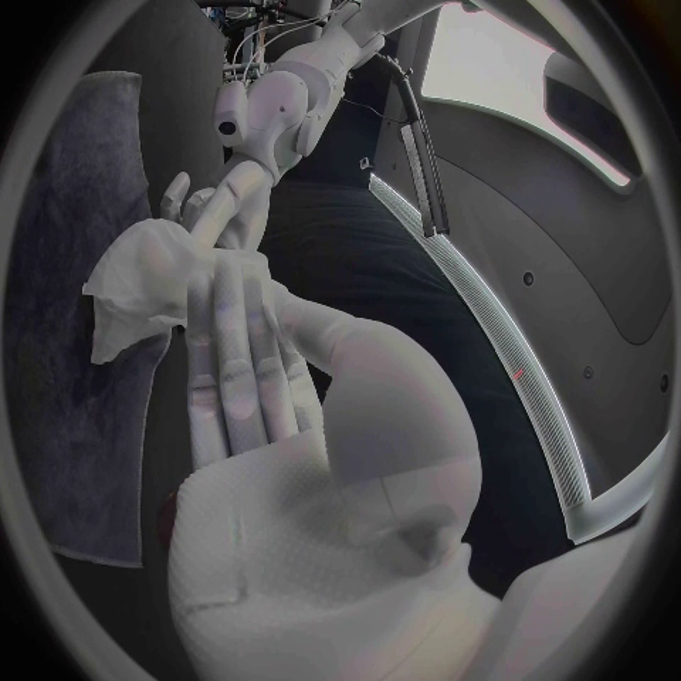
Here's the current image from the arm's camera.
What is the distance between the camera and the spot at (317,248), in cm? approx. 140.8 centimeters
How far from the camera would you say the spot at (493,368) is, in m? approx. 1.071 meters
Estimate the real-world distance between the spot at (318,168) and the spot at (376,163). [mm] approx. 847 millimeters
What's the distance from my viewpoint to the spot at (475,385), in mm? approx. 991 millimeters
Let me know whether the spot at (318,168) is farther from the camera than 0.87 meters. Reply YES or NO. YES
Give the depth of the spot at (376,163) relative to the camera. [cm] approx. 224.9 centimeters
